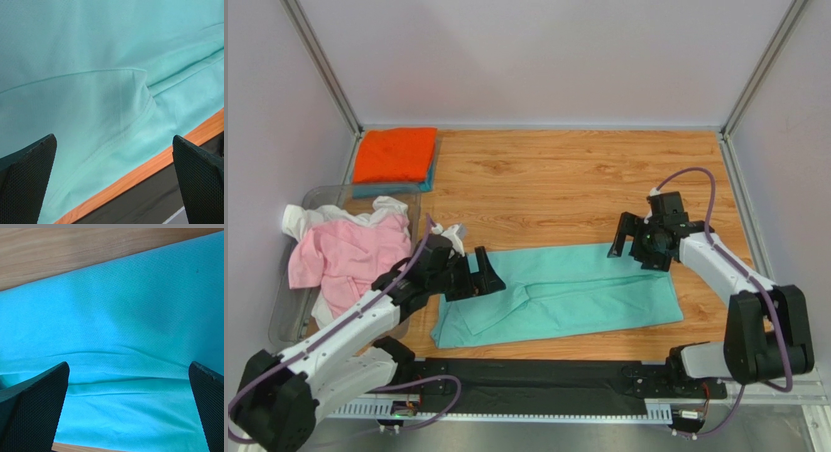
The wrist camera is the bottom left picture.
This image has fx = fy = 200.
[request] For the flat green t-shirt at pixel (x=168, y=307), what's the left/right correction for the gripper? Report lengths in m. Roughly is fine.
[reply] Right 0.03 metres
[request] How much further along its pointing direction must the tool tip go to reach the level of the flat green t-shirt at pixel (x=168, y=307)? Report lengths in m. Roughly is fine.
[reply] 0.04 metres
